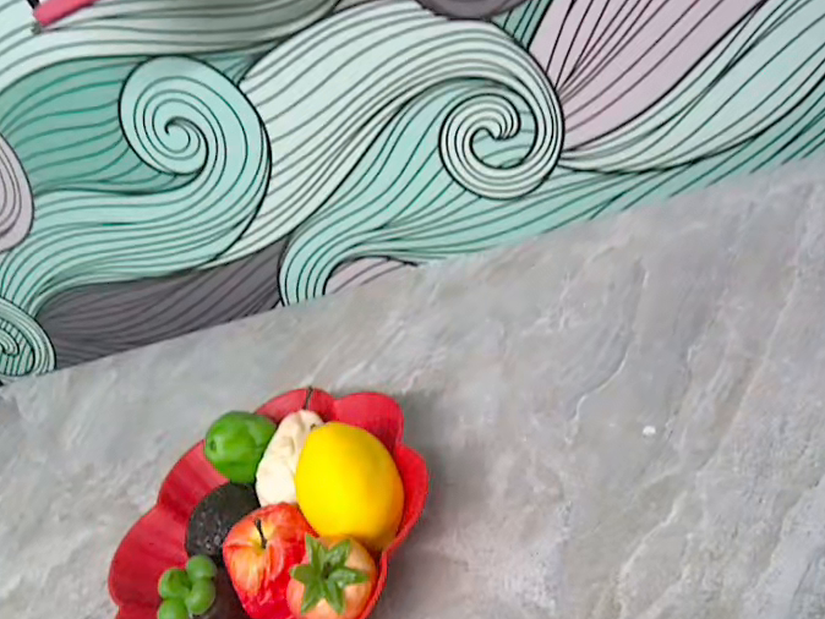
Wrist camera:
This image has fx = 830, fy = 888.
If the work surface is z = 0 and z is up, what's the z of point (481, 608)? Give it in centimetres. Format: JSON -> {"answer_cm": 0.0}
